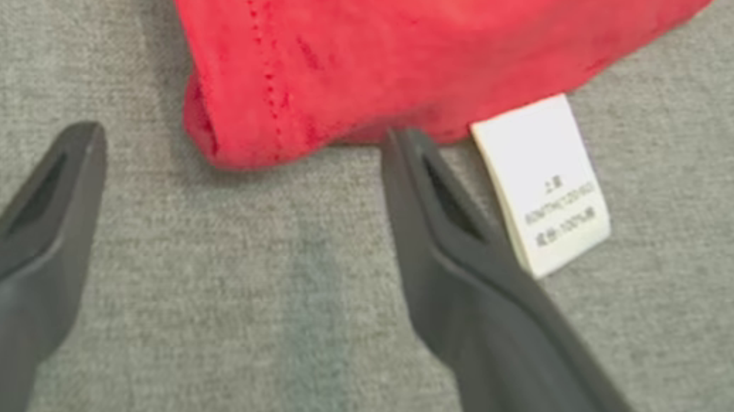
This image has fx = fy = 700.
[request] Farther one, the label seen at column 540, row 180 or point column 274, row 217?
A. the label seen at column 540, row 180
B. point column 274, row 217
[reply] A
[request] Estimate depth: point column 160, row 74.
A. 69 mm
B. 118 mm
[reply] B
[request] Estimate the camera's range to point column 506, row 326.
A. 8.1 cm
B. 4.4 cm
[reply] A
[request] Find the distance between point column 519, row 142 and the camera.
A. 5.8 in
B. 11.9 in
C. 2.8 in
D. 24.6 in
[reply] A
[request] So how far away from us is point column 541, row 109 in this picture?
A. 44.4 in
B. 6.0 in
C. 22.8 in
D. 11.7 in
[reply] B
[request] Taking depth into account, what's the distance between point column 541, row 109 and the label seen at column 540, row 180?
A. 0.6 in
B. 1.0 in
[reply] A
